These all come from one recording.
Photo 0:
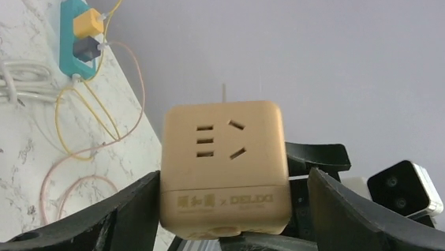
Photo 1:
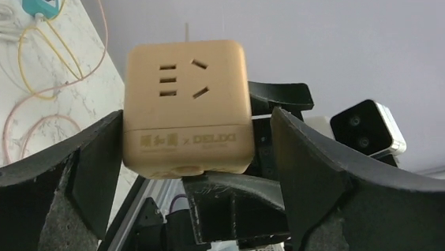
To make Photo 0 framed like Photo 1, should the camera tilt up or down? Down.
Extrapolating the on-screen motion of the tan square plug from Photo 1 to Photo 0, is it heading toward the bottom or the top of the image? The bottom.
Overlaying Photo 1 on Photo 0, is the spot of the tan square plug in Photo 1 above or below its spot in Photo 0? Above.
